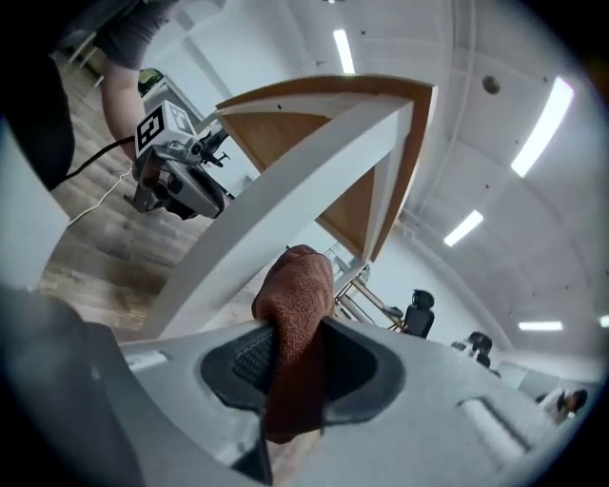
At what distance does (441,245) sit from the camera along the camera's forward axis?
10.003 ft

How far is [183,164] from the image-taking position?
0.160 metres

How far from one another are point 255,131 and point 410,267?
14.481 feet

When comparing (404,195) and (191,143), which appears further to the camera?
(404,195)

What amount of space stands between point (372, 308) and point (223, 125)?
425.2cm

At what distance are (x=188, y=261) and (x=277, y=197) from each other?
105 millimetres

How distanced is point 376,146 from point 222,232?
17.4 cm

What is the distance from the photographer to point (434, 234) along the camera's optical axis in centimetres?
295.3

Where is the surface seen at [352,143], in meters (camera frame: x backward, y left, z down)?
(-0.105, -0.039, -0.086)

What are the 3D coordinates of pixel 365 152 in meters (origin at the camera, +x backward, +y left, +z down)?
(-0.124, -0.060, -0.092)

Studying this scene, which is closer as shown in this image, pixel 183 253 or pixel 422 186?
pixel 183 253

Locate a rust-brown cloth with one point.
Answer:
[295, 284]

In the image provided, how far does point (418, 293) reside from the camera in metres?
1.128

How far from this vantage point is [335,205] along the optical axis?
619mm

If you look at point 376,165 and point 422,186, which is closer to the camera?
point 376,165

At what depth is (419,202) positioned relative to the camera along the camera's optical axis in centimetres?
312.3

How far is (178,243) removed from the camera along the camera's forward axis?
0.670 meters

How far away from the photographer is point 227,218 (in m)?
0.115
